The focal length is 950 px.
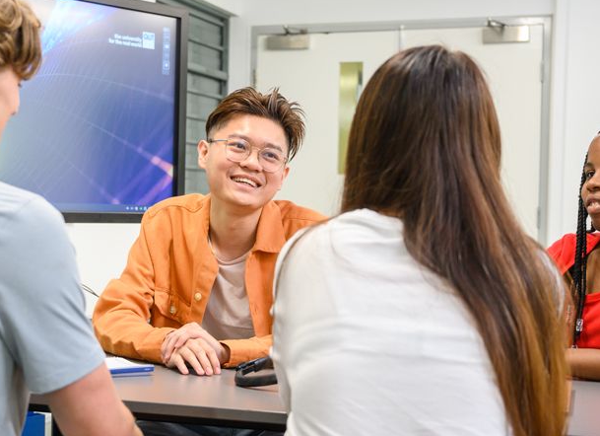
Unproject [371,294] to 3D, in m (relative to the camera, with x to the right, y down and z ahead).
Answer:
(0.09, 0.09, 1.18)

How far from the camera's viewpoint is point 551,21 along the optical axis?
227 inches

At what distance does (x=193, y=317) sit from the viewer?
2325 millimetres

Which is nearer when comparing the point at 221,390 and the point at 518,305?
the point at 518,305

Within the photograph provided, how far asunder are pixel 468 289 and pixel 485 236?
0.26ft

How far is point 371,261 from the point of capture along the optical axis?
1203 millimetres

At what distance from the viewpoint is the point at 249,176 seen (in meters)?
2.39

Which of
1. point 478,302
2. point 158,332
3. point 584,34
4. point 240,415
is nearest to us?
point 478,302

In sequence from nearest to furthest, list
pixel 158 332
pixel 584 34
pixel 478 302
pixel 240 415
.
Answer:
pixel 478 302
pixel 240 415
pixel 158 332
pixel 584 34

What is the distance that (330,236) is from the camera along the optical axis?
4.04ft

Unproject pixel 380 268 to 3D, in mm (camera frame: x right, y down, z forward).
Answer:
(101, 64, 1198)

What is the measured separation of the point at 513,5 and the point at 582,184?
11.9 ft

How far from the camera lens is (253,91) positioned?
2493 mm

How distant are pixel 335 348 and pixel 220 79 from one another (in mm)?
5361

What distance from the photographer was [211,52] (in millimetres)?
6313

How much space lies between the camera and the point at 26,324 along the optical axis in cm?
113

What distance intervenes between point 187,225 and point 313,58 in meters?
4.03

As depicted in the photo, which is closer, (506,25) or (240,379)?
(240,379)

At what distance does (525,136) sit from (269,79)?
5.69 feet

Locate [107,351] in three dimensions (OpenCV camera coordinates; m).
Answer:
(-0.44, 0.30, 2.15)

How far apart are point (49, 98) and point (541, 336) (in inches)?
80.5

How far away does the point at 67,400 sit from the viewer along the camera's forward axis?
1.19m

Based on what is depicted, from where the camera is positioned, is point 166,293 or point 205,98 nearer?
point 166,293
